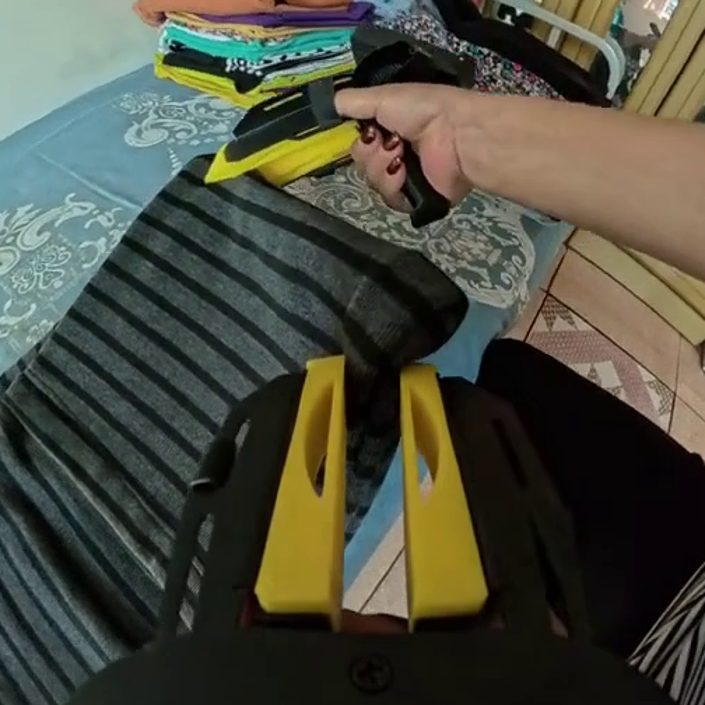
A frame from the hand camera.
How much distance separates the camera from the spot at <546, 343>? approx. 54.0 inches
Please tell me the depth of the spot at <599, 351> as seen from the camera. approx. 55.7 inches
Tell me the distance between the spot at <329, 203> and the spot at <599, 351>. approx. 52.0 inches
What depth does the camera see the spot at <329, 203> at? approx. 25.1 inches
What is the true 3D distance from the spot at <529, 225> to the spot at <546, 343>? approx. 32.1 inches
